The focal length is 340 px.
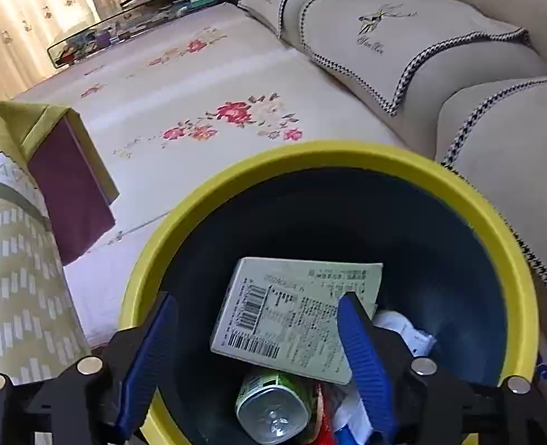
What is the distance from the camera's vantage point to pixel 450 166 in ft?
2.065

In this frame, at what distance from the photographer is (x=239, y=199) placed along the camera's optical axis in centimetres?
23.7

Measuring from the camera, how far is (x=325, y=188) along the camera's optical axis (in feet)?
0.801

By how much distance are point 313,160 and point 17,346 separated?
22.0 cm

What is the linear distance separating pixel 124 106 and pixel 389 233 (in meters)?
1.332

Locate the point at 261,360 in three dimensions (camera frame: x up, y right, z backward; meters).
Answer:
(-0.102, -0.008, -0.239)

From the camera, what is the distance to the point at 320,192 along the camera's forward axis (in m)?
0.246

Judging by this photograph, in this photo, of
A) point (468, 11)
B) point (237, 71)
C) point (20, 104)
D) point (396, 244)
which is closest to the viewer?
point (396, 244)

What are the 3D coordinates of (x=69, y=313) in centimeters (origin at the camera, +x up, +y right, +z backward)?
(-6.3, -13.8, -19.7)

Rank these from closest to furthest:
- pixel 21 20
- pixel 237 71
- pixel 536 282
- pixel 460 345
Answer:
1. pixel 460 345
2. pixel 536 282
3. pixel 237 71
4. pixel 21 20

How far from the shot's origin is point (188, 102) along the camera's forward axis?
3.915 feet

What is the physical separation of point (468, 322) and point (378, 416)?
0.564ft

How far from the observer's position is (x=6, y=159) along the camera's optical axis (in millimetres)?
242

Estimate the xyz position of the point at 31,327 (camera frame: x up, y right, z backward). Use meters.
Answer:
(-0.062, -0.138, -0.153)

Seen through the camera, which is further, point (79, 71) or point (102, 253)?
point (79, 71)

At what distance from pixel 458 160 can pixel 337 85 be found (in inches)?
24.54

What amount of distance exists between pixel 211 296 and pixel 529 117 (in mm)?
642

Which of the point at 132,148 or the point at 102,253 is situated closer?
the point at 102,253

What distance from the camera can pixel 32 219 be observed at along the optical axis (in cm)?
22.9

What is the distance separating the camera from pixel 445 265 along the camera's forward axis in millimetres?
223

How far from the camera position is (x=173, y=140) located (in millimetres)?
1057

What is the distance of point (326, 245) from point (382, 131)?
755 millimetres

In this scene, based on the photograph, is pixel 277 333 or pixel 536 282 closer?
pixel 277 333
